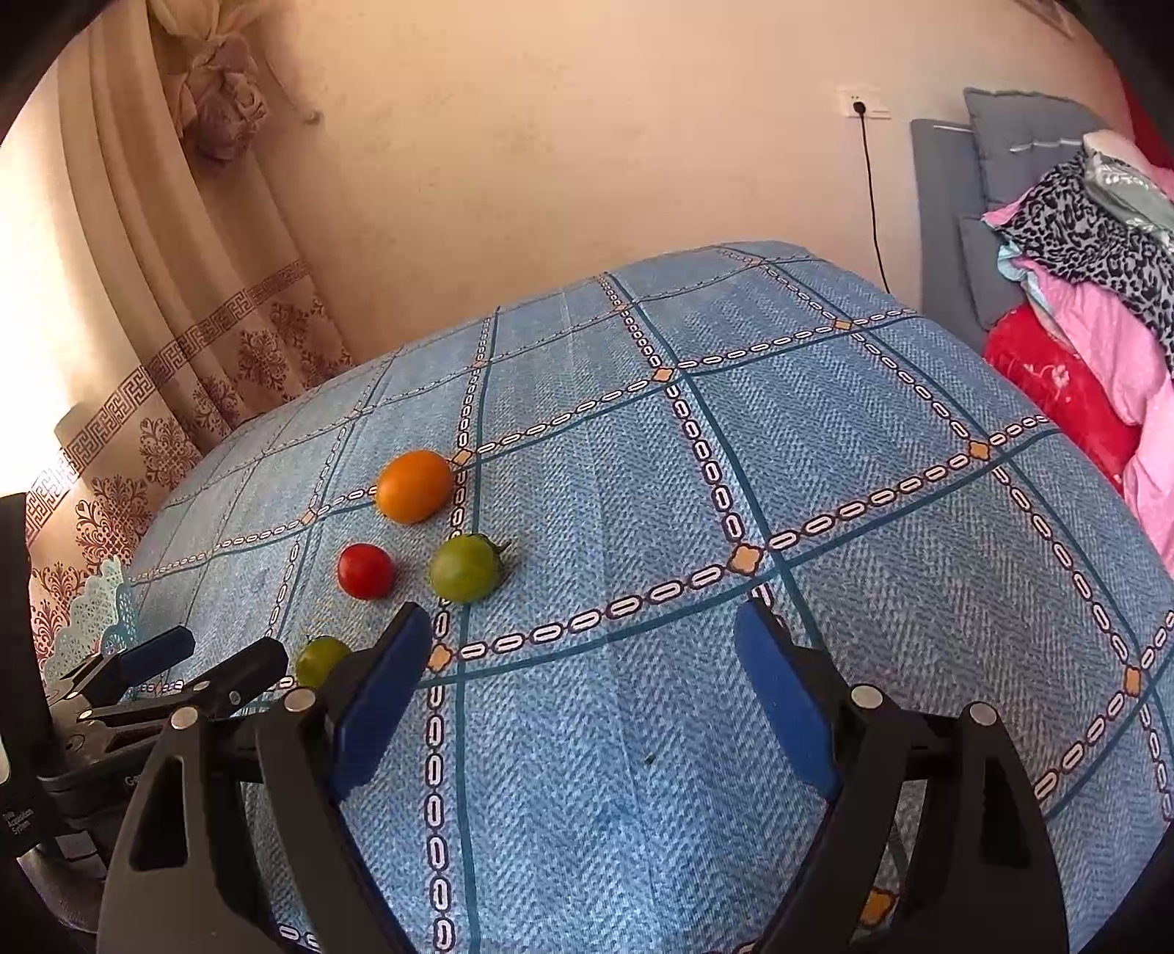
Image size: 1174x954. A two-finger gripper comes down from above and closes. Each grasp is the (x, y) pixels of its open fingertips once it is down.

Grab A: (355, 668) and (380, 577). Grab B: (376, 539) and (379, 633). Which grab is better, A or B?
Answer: B

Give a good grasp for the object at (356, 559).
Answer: [[344, 619], [408, 546]]

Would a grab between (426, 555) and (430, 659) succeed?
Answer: No

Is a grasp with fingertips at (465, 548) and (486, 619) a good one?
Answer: Yes

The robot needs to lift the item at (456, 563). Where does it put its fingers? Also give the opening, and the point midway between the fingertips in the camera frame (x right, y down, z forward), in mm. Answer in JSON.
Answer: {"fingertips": [[401, 619], [544, 524]], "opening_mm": 76, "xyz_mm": [-48, 38, 188]}

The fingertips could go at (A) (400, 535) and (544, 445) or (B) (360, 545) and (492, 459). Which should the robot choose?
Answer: B

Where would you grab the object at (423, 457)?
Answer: [[379, 518], [470, 474]]

